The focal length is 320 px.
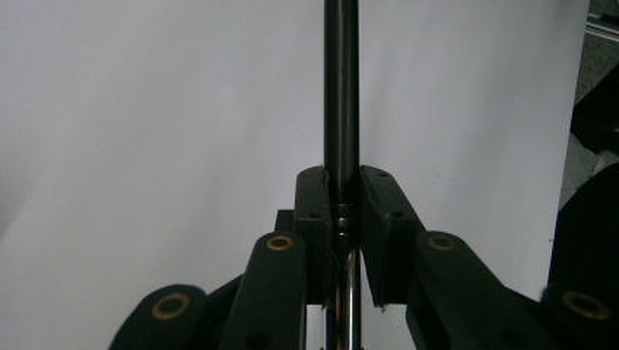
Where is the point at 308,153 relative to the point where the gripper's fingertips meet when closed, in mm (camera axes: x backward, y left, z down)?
(-82, 10, -21)

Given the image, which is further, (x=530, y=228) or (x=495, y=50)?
(x=495, y=50)

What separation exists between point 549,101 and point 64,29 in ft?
1.11

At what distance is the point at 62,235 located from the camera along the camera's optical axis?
0.585 ft

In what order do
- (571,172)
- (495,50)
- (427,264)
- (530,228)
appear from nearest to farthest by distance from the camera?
(427,264) → (530,228) → (495,50) → (571,172)

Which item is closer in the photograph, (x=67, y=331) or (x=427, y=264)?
(x=427, y=264)

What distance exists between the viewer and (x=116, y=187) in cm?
18.7

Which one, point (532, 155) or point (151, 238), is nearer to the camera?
point (151, 238)

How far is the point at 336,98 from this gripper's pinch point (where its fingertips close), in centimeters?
3.8

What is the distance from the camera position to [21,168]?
190 mm

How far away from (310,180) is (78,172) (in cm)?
17.2

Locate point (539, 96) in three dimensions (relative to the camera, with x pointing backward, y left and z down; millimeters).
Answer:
(-211, -154, -53)

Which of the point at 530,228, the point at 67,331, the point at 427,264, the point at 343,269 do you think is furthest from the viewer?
the point at 530,228

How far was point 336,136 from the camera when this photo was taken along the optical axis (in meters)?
0.09

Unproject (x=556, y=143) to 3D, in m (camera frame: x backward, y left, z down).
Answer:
(-0.202, -0.158, -0.020)

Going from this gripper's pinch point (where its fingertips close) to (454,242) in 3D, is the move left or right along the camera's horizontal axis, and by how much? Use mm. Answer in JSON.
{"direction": "right", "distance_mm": 21}

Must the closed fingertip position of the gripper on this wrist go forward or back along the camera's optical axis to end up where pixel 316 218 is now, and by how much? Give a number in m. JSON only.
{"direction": "back", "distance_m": 0.042}

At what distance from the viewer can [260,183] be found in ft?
0.62

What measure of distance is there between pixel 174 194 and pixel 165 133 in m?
0.04

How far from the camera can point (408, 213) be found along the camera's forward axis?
2.83 inches

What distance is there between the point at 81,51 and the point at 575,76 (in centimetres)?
34.1

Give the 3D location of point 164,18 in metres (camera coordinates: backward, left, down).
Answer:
(-0.225, 0.104, -0.113)

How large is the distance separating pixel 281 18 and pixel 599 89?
1.714ft

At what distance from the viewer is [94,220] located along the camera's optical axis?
0.18m

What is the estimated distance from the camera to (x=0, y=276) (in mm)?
171

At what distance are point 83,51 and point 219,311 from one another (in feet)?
0.77

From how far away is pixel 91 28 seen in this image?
22.2 centimetres
